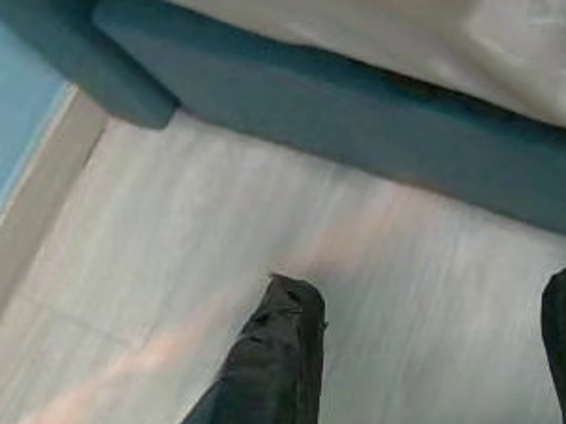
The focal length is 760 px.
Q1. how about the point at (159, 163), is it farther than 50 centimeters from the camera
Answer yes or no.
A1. Yes

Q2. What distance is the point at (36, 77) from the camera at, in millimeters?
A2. Roughly 779 millimeters from the viewpoint.

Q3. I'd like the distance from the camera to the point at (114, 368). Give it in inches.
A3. Depth: 29.7 inches.

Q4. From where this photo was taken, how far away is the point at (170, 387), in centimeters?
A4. Roughly 72.8 centimeters.

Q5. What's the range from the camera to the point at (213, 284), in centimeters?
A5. 74.8 centimeters, roughly.

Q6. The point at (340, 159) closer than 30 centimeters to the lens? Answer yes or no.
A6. No

